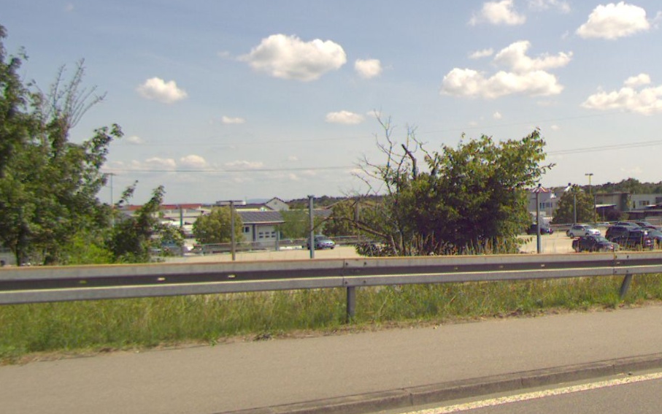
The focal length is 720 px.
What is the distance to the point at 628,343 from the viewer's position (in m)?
6.58

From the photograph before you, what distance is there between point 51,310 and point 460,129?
21.4 ft

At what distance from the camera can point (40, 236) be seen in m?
11.0

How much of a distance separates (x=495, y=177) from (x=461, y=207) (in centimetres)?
75

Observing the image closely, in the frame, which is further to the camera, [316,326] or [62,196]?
[62,196]

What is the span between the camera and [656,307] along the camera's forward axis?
8780mm

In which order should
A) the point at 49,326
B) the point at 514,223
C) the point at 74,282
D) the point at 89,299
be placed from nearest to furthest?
the point at 74,282 → the point at 49,326 → the point at 89,299 → the point at 514,223

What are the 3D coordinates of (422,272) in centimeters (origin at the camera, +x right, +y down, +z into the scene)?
(108, 74, 838)

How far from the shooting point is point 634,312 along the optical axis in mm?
8417

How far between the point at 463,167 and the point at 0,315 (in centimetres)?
677

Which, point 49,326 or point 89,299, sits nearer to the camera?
point 49,326

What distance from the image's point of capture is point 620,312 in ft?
28.1

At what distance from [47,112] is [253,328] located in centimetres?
485

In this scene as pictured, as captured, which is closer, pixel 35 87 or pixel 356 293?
pixel 356 293

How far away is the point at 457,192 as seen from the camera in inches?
440

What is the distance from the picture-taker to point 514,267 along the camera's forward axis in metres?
8.86

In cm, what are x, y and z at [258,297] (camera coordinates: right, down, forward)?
(-75, 96, 818)

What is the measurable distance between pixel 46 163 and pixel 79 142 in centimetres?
59

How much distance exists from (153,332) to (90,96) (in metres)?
4.51

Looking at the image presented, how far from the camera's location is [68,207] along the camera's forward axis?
420 inches

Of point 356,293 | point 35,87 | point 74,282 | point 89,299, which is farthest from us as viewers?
point 35,87

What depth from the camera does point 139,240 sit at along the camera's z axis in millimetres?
11426

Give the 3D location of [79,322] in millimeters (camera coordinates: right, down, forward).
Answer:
(-2363, 1074, 7579)
